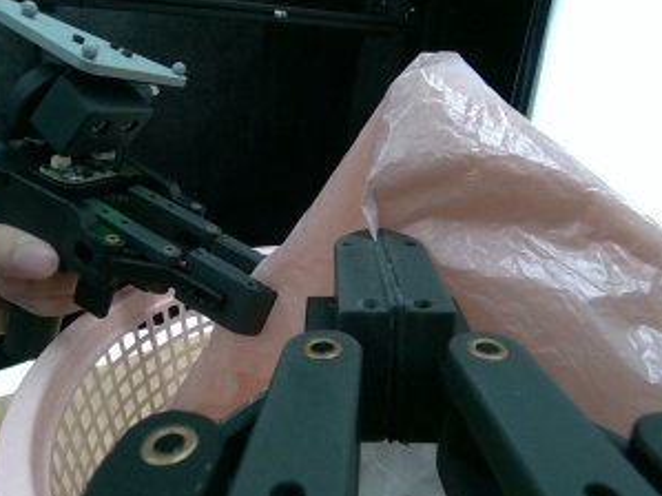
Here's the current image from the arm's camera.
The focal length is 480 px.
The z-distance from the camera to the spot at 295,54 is 1.33 m.
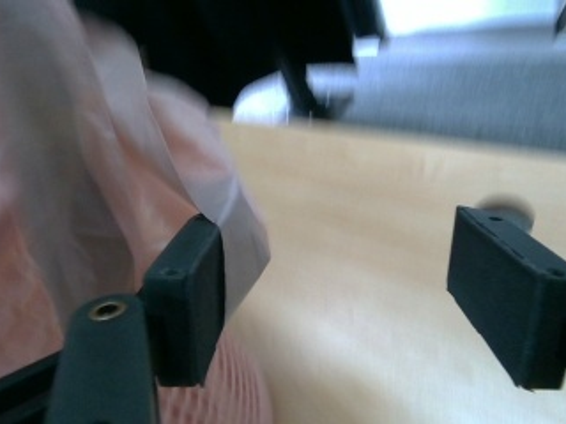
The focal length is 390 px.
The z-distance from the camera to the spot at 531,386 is 0.07 m.
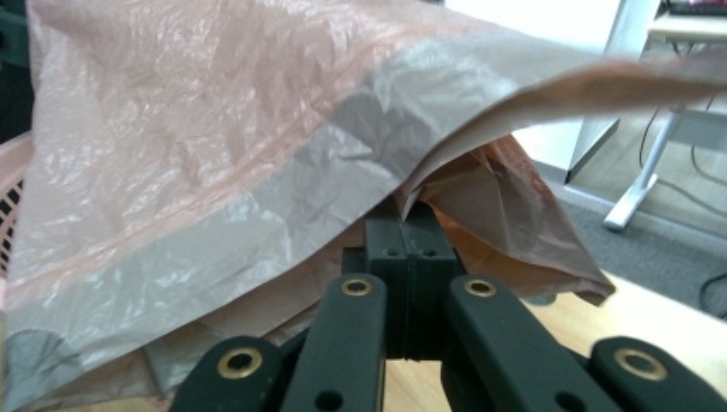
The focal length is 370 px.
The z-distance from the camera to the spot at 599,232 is 1.44 m.
